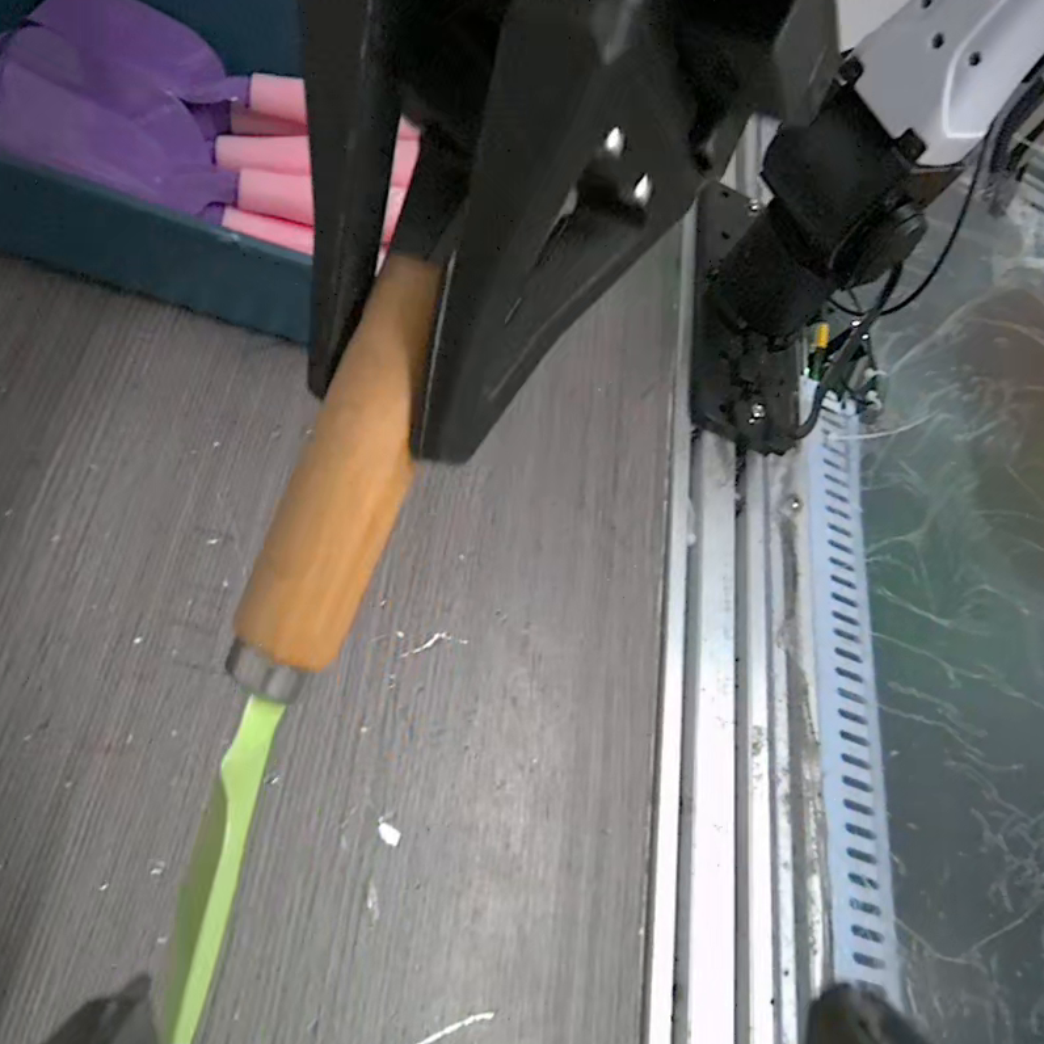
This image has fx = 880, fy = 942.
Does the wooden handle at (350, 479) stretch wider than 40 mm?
No

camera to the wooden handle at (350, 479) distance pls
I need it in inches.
~6.5 in

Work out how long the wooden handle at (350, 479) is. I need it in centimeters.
~7.5 cm

